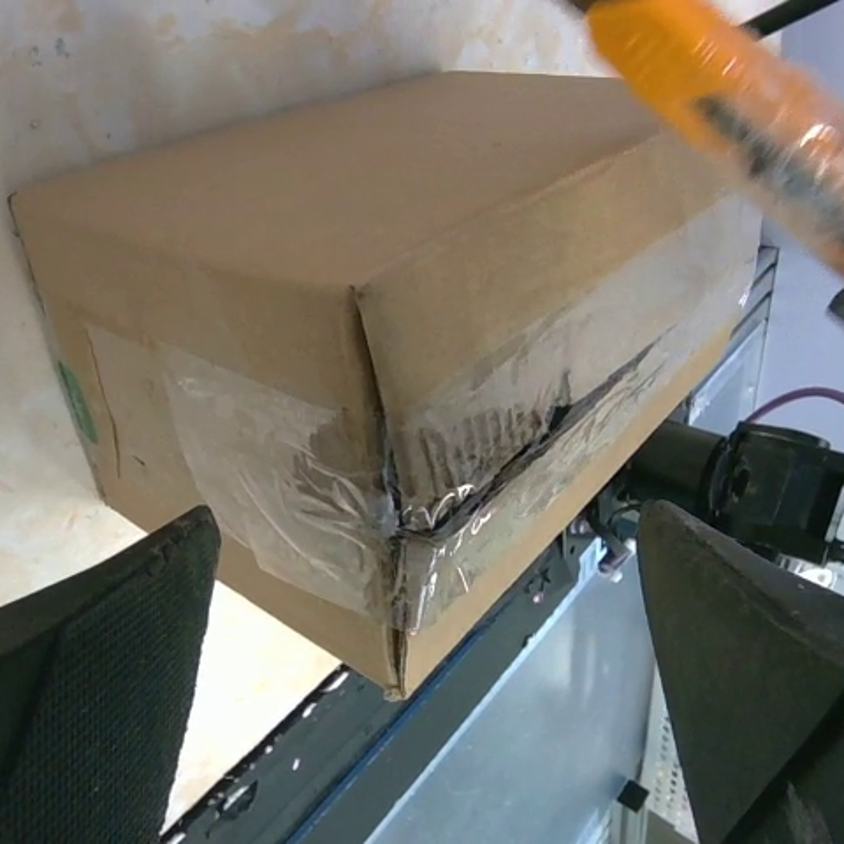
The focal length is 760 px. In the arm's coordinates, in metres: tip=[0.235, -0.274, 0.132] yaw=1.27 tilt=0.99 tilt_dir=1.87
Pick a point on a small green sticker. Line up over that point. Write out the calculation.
Small green sticker: pixel (65, 373)
Where the gripper would land: (432, 520)
Error right in the image ≈ -0.014 m
Error up in the image ≈ 0.010 m
Image right, in the arm's axes = (cos(yaw), sin(yaw)) = (cos(1.27), sin(1.27)) = (0.296, 0.955)
Image up, in the arm's axes = (-sin(yaw), cos(yaw)) = (-0.955, 0.296)
Move = error right × image right + error up × image up = -0.014 × (0.296, 0.955) + 0.010 × (-0.955, 0.296) = (-0.014, -0.010) m
Target = tip + move = (0.235, -0.274) + (-0.014, -0.010) = (0.221, -0.284) m
Length of the move = √((-0.014)² + (-0.010)²) = 0.017 m
Lined up to begin with (within 0.02 m)? 0.017 < 0.02, so yes
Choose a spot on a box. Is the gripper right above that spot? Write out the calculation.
Box: pixel (391, 291)
Where the gripper would land: (432, 520)
Error right in the image ≈ -0.015 m
Error up in the image ≈ 0.048 m
Image right, in the arm's axes = (cos(yaw), sin(yaw)) = (cos(1.27), sin(1.27)) = (0.296, 0.955)
Image up, in the arm's axes = (-sin(yaw), cos(yaw)) = (-0.955, 0.296)
Move = error right × image right + error up × image up = -0.015 × (0.296, 0.955) + 0.048 × (-0.955, 0.296) = (-0.050, 0.000) m
Target = tip + move = (0.235, -0.274) + (-0.050, 0.000) = (0.185, -0.274) m
Length of the move = √((-0.050)² + 0.000²) = 0.050 m
Lined up (within 0.02 m)? 0.050 ≥ 0.02, so no
